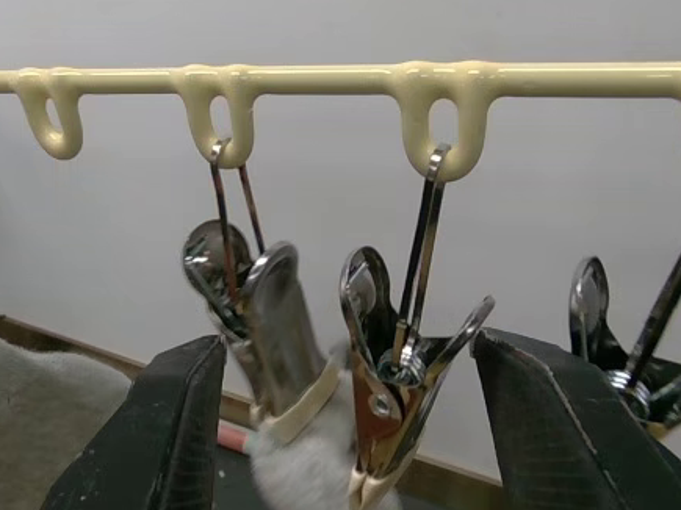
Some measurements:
The picture puts the spot at (205,348) at a depth of 9.6 cm.
The camera's distance to the spot at (586,93) comes out to 13.3 cm.
The actual distance between the spot at (548,362) and the spot at (586,93) is close to 7.2 cm.
Relative to the camera, the spot at (548,362) sits at a depth of 8.5 cm.
The spot at (207,473) sits 8.4 cm from the camera.
